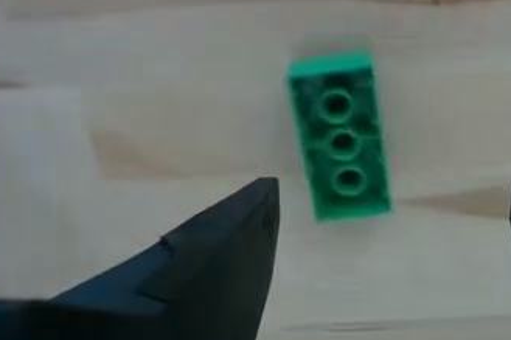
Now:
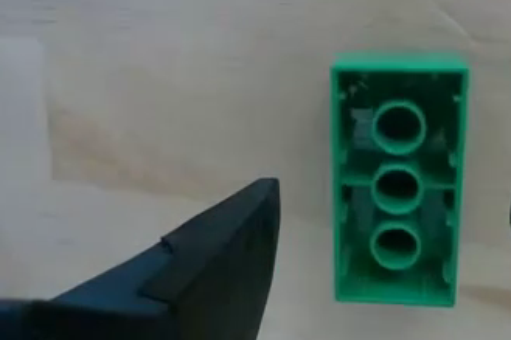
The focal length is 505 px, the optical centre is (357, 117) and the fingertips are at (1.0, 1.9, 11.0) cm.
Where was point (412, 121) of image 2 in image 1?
[344, 101]
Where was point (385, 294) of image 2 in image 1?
[349, 213]
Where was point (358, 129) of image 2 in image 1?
[310, 111]
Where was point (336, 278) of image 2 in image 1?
[314, 209]
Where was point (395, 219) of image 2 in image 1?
[345, 164]
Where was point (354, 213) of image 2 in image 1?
[319, 166]
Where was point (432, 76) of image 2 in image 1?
[352, 72]
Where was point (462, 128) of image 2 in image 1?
[376, 100]
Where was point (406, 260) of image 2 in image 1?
[357, 188]
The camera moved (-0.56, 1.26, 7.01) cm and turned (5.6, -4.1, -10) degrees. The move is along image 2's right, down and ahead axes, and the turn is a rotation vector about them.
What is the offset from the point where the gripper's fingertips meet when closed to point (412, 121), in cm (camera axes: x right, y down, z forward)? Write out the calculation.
Same point in image 1: (344, 101)
Lens distortion: small
Without the rotation = (344, 101) rotated by (-5.6, 4.1, 10) degrees = (379, 151)
Shift in x = 379 − 412 = -33 px
Pixels from centre = 379 − 357 = 22 px
Depth = (focal length × move right − pixels from centre × move ahead) / shift = (505 × (-0.56) − 22 × 7.01) / (-33) = (-282.8 − 154.22) / (-33) = -437.02 / (-33) = 13.2 cm
Right of the camera = (x − centre x) × depth / focal length = (412 − 357) × 13.2 / 505 = 1.4 cm
Down from the camera = (y − centre y) × depth / focal length = (121 − 117) × 13.2 / 505 = 0.1 cm
From the fingertips = (right, down, depth) − fingertips = (1.4, 0.1, 13.2) − (1.0, 1.9, 11.0) = (0.4, -1.8, 2.2) cm
Between the fingers? no
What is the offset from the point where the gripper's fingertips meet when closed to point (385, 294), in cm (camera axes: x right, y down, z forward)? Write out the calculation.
Same point in image 1: (349, 213)
Lens distortion: small
Without the rotation = (349, 213) rotated by (-5.6, 4.1, 10) degrees = (364, 265)
Shift in y = 265 − 294 = -29 px
Pixels from centre = 265 − 117 = 148 px
Depth = (focal length × move down − pixels from centre × move ahead) / shift = (505 × 1.26 − 148 × 7.01) / (-29) = (636.3 − 1037.48) / (-29) = -401.18 / (-29) = 13.8 cm
Right of the camera = (x − centre x) × depth / focal length = (385 − 357) × 13.8 / 505 = 0.8 cm
Down from the camera = (y − centre y) × depth / focal length = (294 − 117) × 13.8 / 505 = 4.8 cm
From the fingertips = (right, down, depth) − fingertips = (0.8, 4.8, 13.8) − (1.0, 1.9, 11.0) = (-0.2, 2.9, 2.8) cm
Between the fingers? no
